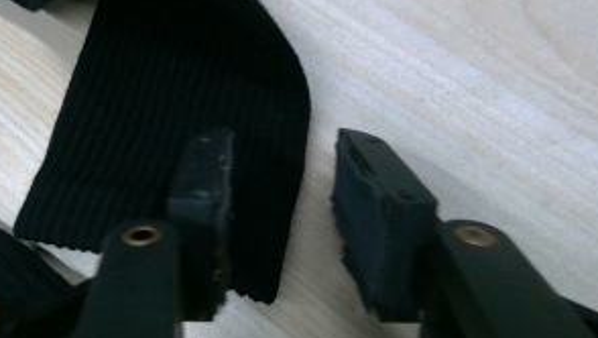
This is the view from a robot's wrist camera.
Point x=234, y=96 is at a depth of 11 cm.
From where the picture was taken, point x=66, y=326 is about 6 cm away.
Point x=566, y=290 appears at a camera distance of 11 cm.
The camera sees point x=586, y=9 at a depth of 12 cm.
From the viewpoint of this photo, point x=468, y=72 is 12 cm away.
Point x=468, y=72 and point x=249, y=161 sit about 6 cm from each other.
